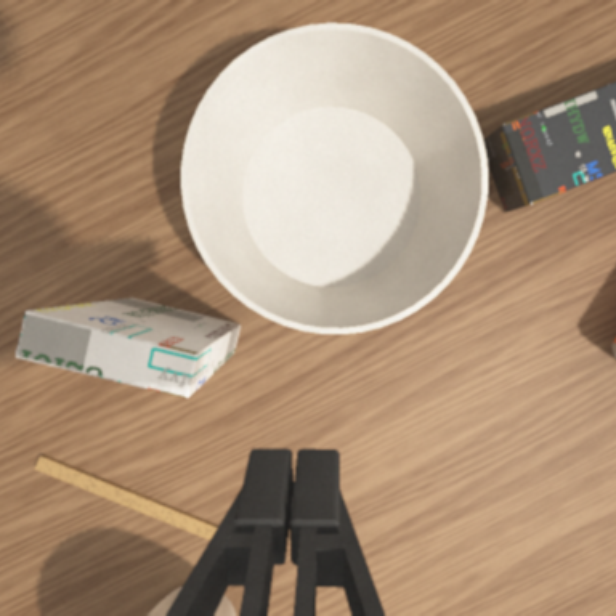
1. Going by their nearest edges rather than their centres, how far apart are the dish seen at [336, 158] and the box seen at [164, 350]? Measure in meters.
0.018 metres.
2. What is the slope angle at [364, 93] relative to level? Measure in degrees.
70 deg.
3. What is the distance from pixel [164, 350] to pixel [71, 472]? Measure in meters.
0.168 metres.
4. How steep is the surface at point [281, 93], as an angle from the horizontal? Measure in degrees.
70 deg.
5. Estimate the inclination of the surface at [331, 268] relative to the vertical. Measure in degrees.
90 deg.
